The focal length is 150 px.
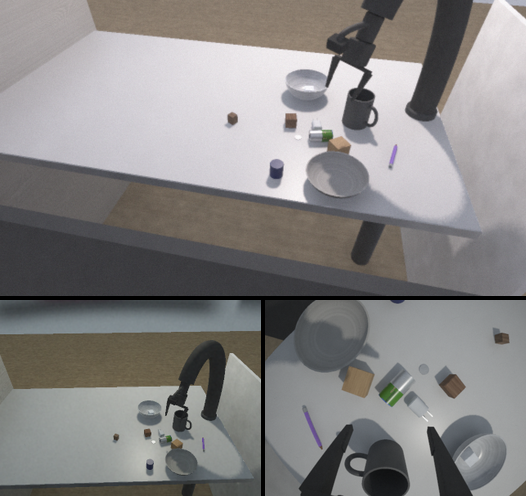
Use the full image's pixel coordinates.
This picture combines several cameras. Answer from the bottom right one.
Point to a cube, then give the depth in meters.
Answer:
(357,381), 0.233 meters

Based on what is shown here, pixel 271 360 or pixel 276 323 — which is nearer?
pixel 271 360

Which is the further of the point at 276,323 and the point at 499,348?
the point at 276,323

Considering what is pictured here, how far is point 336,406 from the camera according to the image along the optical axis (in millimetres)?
278

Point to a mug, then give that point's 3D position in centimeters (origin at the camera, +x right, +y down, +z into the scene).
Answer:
(383, 478), at (-2.6, 15.8, 26.6)

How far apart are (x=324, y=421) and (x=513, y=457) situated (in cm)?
51.2

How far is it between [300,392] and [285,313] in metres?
0.479

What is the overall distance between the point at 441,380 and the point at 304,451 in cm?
33.8

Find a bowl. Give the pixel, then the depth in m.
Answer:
(332,332), 0.252 m

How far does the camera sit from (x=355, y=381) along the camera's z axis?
0.233 metres

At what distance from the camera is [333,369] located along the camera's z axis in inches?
9.26

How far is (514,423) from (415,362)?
0.307 metres

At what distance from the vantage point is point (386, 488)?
237 millimetres

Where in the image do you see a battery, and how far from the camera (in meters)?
[397, 388], 0.245 meters

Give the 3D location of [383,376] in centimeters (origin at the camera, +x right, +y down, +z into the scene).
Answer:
(-2.1, -3.9, 27.4)

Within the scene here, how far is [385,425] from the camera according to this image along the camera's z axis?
0.945ft

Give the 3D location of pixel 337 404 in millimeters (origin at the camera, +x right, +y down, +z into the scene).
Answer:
(-113, 13, 278)

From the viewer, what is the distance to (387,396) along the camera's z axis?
0.247 meters

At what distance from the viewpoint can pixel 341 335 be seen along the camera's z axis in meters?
0.254

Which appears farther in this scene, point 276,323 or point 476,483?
point 276,323

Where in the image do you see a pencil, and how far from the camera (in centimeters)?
[312,428], 27.4 centimeters

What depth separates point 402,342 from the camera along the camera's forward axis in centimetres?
26.6

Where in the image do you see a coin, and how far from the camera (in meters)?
[424,369], 0.273 meters
